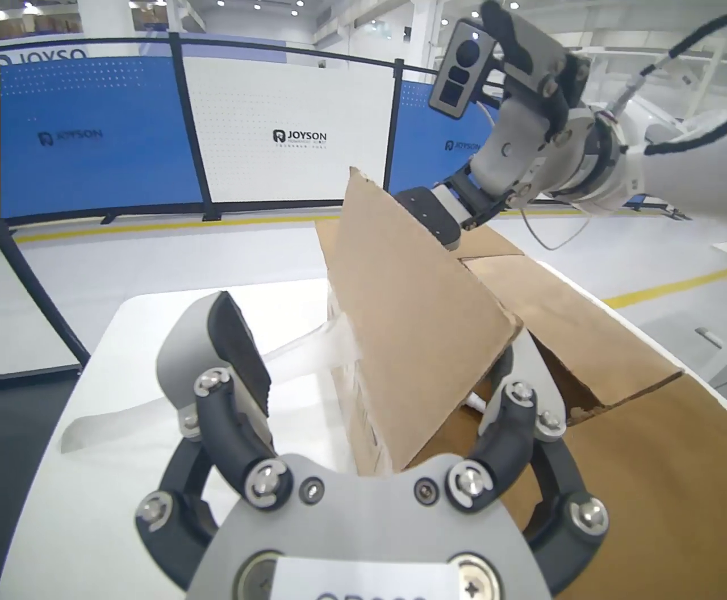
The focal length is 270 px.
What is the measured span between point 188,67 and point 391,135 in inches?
60.16

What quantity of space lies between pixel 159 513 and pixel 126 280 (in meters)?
1.973

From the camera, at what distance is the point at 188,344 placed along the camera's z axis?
0.083 metres

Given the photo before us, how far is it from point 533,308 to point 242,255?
6.162 ft

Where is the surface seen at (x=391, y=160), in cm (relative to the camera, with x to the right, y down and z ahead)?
(18.4, -126.9, 244.4)

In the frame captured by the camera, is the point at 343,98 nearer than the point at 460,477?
No

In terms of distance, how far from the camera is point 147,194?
77.56 inches

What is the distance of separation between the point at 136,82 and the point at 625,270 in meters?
3.942

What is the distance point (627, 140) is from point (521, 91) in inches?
4.28

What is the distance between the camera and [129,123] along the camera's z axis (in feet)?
5.537

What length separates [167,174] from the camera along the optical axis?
1.936 m

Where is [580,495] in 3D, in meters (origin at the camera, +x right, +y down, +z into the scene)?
(0.053, 0.050, 0.064)

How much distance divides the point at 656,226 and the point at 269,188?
193.82 inches

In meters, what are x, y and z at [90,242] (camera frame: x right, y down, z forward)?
(-1.927, -0.391, 1.743)

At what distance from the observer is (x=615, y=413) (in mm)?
197

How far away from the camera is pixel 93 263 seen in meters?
1.574

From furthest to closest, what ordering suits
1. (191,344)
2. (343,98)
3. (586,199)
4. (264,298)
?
(343,98) → (264,298) → (586,199) → (191,344)

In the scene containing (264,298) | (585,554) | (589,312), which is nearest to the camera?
(585,554)

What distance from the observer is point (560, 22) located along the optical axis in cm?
395.9

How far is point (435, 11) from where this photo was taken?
12.781ft

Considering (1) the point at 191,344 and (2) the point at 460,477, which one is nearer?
(2) the point at 460,477

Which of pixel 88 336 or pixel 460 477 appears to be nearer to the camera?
pixel 460 477

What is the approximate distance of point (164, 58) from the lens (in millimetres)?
1559
